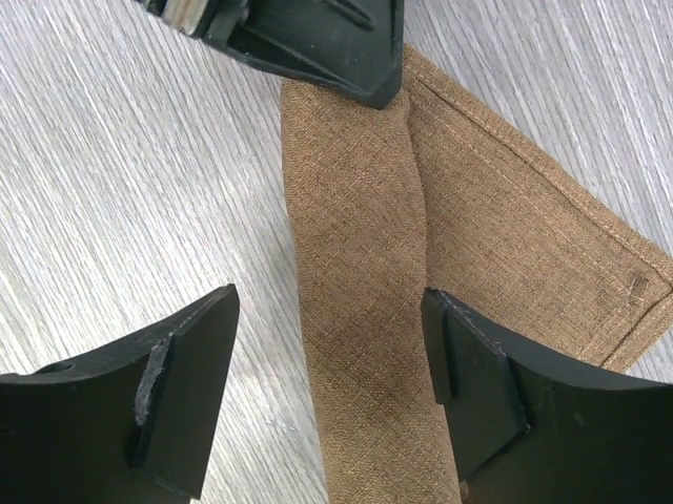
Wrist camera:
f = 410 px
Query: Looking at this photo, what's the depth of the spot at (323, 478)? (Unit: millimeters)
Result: Depth: 204 mm.
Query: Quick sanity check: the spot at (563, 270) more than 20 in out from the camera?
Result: No
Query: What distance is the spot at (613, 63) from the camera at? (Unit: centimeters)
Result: About 18.1 cm from the camera.
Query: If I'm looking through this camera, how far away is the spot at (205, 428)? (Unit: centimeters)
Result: Around 11.6 cm.
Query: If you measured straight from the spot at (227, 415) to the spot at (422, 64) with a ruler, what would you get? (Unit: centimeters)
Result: That's roughly 18.8 cm.
